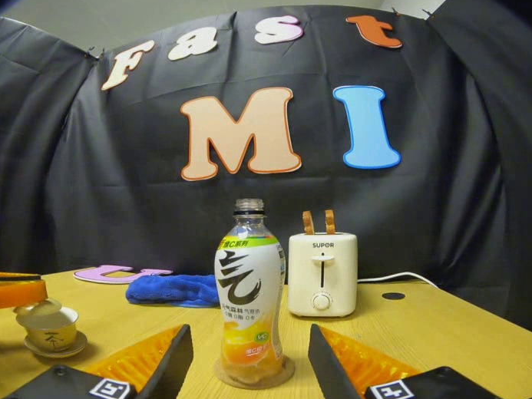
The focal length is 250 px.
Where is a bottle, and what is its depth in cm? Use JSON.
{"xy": [249, 298], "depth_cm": 21.4}
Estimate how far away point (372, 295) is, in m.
0.56
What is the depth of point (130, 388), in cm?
6.5
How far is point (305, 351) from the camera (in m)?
0.31
